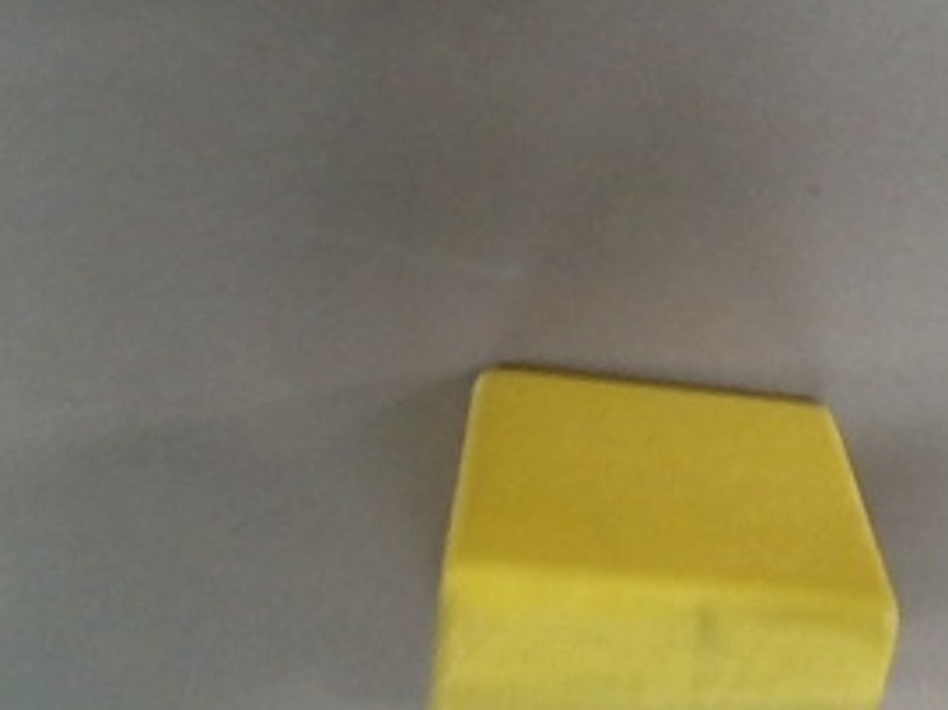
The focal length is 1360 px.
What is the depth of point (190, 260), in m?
0.174
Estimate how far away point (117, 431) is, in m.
0.183
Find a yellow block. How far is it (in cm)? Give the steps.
Location: (666, 638)
Endpoints: (440, 637), (881, 685)
Size in the image = √((881 − 440)² + (685 − 637)²) = 444 px
Physical size ≈ 4.6 cm
Distance from the camera = focal length × physical size / size in the image = 1360 × 4.6 / 444 = 14.1 cm
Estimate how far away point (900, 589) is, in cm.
19.9
